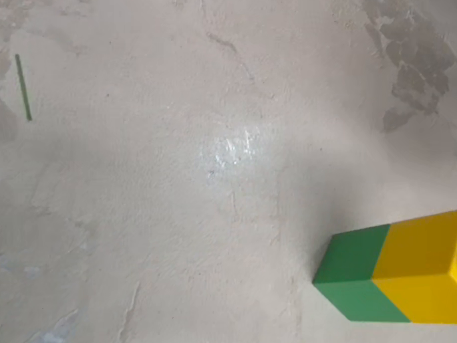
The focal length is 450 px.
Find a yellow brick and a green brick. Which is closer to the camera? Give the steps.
Yellow brick: at (445, 267), depth ~ 17.3 cm
Green brick: at (347, 267), depth ~ 21.7 cm
Depths: 17.3 < 21.7
Closer: yellow brick
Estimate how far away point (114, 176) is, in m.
0.192
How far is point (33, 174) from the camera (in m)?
0.176
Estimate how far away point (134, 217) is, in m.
0.192
